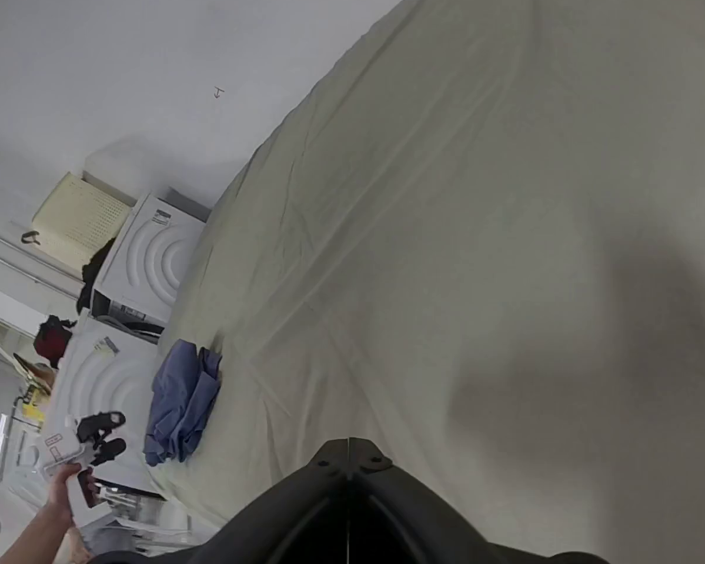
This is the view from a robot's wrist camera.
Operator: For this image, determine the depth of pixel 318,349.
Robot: 27.4 cm.
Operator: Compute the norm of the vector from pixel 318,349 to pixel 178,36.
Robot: 125.7 cm.
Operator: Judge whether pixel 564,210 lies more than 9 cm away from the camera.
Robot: Yes.
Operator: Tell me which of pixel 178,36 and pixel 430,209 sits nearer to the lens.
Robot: Pixel 430,209.
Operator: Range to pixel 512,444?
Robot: 12.6 cm.
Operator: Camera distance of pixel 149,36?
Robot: 85.4 cm.
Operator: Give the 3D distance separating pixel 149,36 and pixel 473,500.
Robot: 147.0 cm.
